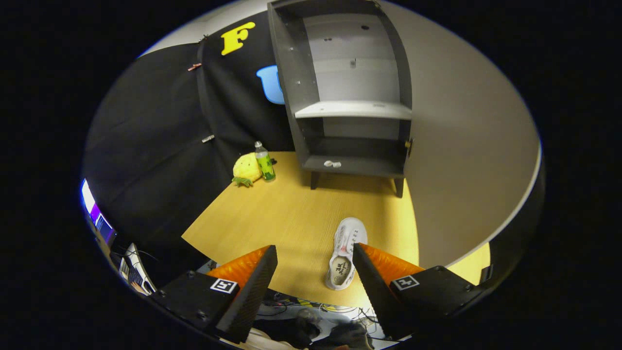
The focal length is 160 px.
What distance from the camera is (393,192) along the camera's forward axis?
0.540 meters

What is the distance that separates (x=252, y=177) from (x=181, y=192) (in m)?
0.515

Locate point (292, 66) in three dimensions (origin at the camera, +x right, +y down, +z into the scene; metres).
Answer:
(-0.068, -0.403, 0.360)

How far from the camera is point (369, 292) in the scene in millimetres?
85

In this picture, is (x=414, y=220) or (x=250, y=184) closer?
(x=414, y=220)

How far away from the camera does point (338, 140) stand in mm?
689

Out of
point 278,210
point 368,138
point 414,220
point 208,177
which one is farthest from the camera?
point 208,177

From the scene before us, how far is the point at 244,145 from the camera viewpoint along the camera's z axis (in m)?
0.891

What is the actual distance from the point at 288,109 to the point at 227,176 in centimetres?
84.7

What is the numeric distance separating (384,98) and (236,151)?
898 mm

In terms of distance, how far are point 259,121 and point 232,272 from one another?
875 mm

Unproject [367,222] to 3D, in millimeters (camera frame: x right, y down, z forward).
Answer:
(157, 144, 448)

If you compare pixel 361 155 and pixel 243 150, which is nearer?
pixel 361 155

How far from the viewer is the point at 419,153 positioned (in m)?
0.318

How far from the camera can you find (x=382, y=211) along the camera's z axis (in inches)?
18.78

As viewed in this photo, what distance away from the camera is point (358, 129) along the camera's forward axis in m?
0.660

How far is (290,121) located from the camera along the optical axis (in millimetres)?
426

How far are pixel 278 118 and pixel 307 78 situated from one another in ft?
1.189

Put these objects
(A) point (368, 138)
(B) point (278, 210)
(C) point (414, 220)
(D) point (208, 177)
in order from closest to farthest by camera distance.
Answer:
(C) point (414, 220) < (B) point (278, 210) < (A) point (368, 138) < (D) point (208, 177)

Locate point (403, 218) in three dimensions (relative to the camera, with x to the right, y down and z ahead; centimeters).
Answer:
(28.0, 13.3, 43.8)

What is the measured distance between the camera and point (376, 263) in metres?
0.098

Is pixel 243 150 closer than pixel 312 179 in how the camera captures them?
No

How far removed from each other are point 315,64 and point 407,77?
39.2cm
